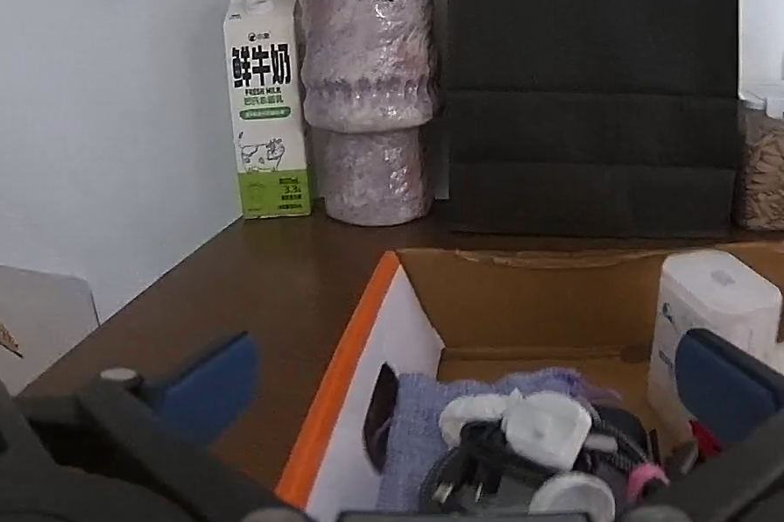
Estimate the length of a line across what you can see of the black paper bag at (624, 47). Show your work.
True size ≈ 25.1 cm
Endpoints: (447, 49), (737, 46)
Size in pixels = √((737 - 447)² + (49 - 46)²) = 290 px
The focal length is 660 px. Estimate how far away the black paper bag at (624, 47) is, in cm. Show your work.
Distance from the camera = focal length × true size / size in pixels = 660 × 25.1 / 290 = 57.1 cm
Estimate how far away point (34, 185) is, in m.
0.821
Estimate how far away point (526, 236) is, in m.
0.587
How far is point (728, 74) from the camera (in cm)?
51.9
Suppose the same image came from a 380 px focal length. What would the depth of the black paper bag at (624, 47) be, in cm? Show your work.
Distance from the camera = focal length × true size / size in pixels = 380 × 25.1 / 290 = 32.9 cm
